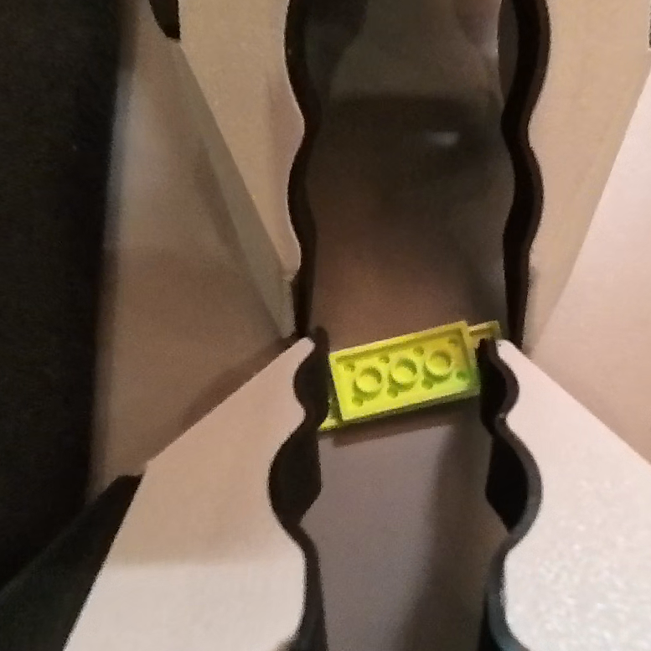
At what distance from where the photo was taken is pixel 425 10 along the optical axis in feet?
0.63

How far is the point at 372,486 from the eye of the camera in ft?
0.48

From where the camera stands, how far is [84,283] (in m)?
0.17

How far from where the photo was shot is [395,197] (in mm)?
172

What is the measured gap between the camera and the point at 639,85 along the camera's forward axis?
0.12m

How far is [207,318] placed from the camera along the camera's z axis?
6.54 inches

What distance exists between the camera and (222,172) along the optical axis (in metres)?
0.14
